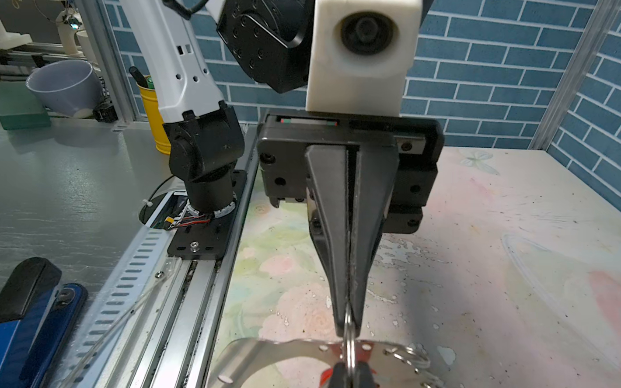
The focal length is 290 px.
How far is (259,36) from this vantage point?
24.5cm

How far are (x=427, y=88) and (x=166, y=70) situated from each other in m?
0.547

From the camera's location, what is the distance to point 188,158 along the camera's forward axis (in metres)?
0.383

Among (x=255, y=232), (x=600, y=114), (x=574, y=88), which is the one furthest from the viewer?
(x=574, y=88)

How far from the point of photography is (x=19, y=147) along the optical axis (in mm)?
622

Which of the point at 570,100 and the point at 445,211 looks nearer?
the point at 445,211

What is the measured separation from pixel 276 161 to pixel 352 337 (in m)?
0.096

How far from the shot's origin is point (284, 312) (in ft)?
1.144

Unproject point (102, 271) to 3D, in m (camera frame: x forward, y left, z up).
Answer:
(0.396, 0.254, -0.091)

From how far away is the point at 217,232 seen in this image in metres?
0.441

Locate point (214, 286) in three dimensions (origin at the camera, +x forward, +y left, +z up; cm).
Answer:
(38.7, 11.9, -11.1)

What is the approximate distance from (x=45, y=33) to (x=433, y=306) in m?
1.264

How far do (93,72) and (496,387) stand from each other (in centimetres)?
87.8

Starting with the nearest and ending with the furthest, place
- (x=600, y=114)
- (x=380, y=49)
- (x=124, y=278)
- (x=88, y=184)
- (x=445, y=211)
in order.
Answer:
(x=380, y=49)
(x=124, y=278)
(x=445, y=211)
(x=88, y=184)
(x=600, y=114)

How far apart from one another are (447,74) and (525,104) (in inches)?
9.11

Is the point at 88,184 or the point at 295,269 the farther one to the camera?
the point at 88,184

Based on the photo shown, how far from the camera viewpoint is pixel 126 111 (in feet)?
2.315

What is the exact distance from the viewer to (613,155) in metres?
0.551

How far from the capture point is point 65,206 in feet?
1.606

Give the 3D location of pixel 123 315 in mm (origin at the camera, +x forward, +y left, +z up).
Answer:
(344, 202, -125)

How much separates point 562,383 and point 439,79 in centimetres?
58.0

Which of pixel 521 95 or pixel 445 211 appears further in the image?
pixel 521 95

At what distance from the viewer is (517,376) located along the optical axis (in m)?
0.284
